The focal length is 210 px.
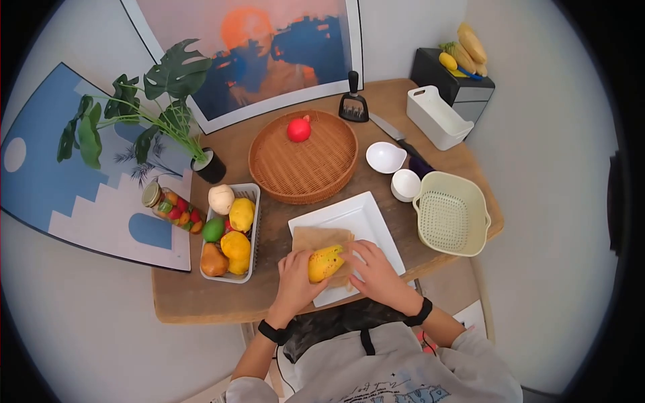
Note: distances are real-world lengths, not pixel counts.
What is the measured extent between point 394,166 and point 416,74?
51.8cm

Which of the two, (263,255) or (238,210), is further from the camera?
(263,255)

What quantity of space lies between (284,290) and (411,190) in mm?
399

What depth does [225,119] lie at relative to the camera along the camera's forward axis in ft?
2.463

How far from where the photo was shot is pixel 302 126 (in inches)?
25.10

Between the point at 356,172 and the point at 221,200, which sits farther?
the point at 356,172

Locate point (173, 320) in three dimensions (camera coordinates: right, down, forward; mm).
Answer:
(-451, 394, 498)

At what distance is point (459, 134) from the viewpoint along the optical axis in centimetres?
51.4

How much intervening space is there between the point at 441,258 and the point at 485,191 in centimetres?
30.7

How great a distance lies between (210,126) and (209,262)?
0.593 metres

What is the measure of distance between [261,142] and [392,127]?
458 millimetres

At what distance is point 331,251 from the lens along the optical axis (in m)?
0.446

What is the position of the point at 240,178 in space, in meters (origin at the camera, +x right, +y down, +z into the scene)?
(-0.229, -0.086, 0.679)

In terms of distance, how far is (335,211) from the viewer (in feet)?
1.753

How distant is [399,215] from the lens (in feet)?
1.723

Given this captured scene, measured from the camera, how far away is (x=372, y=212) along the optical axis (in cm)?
51.8

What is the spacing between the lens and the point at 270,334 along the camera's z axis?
33.9cm

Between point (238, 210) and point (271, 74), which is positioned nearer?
point (238, 210)

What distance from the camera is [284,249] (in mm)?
547

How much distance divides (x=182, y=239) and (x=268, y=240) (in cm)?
30.0

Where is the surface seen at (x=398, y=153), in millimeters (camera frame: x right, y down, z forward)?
(270, -149, 557)
